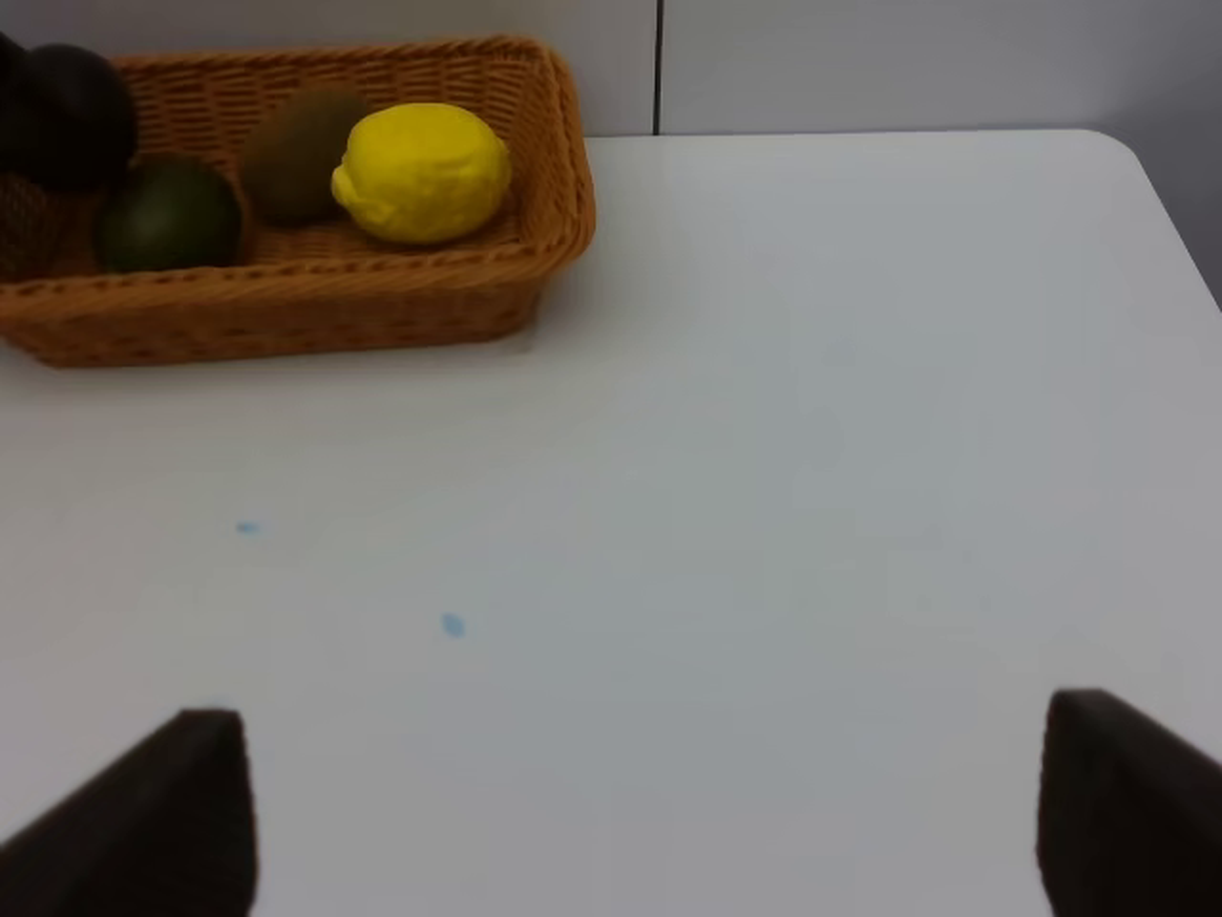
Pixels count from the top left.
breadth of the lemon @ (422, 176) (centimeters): 8.4
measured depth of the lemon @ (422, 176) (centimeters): 54.0
